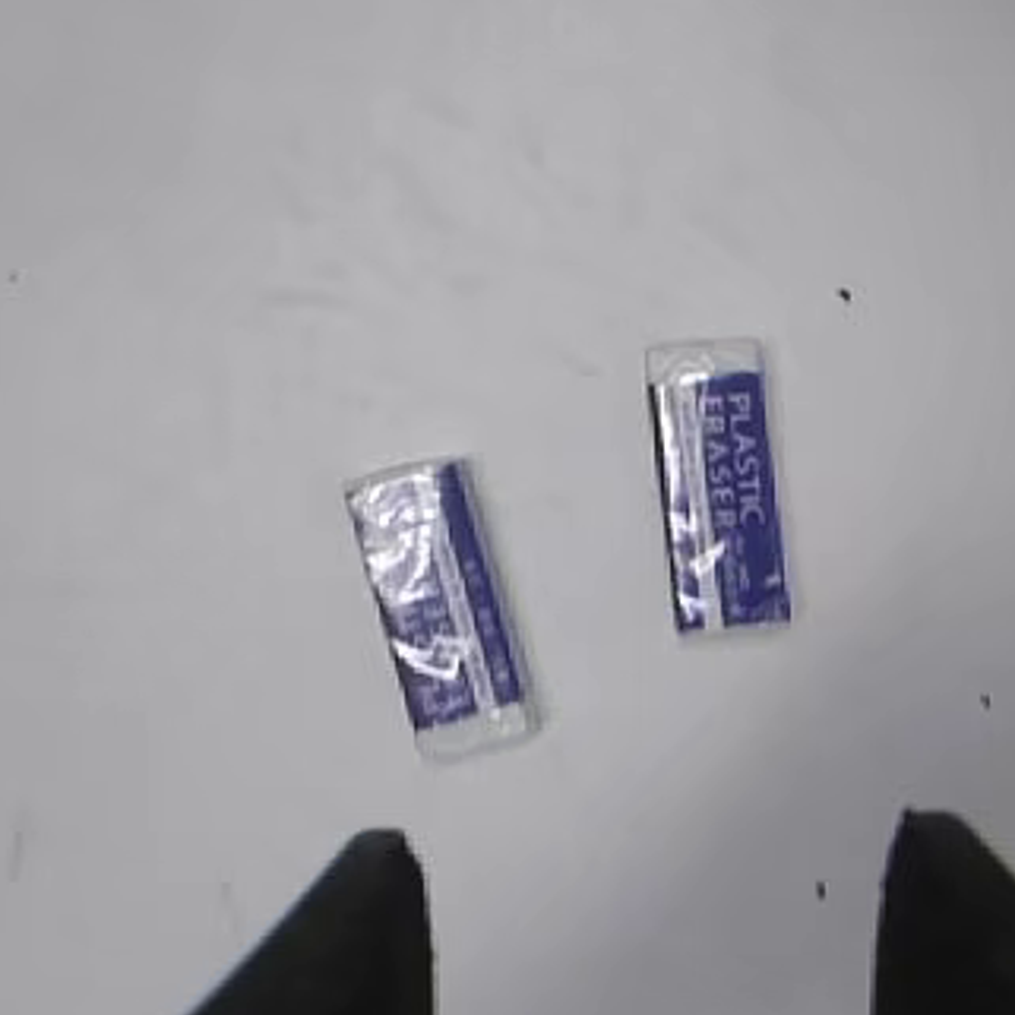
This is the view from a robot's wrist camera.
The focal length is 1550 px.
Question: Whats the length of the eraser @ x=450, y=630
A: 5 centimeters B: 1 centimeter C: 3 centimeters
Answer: A

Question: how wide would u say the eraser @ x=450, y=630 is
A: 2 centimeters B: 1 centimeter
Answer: A

